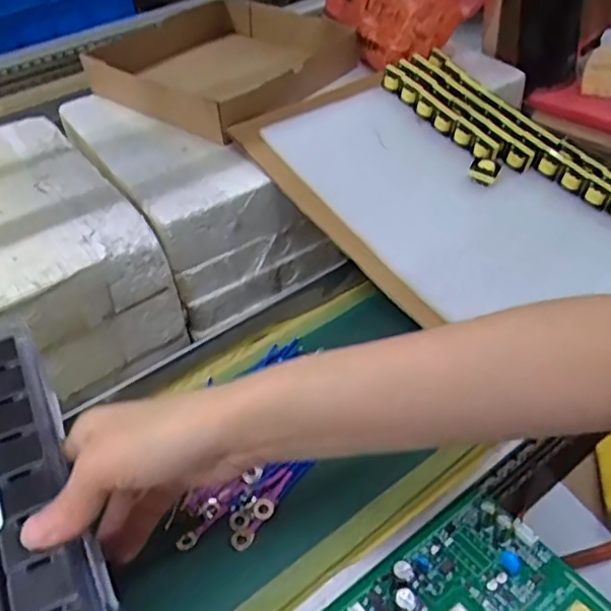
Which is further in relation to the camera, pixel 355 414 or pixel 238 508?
pixel 238 508

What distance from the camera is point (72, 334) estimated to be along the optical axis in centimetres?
50.4

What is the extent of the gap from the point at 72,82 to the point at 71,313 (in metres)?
0.59

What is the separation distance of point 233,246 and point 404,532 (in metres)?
0.32

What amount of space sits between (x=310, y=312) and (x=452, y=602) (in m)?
0.24

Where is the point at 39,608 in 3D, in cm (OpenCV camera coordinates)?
(-12.0, 13.6, 28.3)

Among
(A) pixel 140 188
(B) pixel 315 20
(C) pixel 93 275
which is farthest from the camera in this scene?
(B) pixel 315 20

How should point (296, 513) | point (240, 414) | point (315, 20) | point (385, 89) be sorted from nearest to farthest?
point (240, 414), point (296, 513), point (385, 89), point (315, 20)

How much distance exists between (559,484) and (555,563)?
160 millimetres

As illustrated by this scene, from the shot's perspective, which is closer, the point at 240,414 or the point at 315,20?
the point at 240,414

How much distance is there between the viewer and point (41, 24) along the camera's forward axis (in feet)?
5.59

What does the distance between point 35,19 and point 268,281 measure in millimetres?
1453

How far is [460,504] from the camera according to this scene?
376 mm

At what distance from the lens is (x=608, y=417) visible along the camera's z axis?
0.30 meters

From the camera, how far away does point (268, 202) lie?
590 millimetres

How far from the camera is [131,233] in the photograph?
0.51 m

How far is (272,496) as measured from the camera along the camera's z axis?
0.38 metres

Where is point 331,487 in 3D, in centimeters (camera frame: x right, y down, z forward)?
(1.6, 11.0, 37.7)

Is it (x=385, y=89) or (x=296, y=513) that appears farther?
(x=385, y=89)

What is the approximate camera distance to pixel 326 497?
1.234ft

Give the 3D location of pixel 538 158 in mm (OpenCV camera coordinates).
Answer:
(213, -134, 567)

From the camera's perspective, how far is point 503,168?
562 mm

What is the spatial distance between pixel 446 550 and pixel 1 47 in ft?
5.88
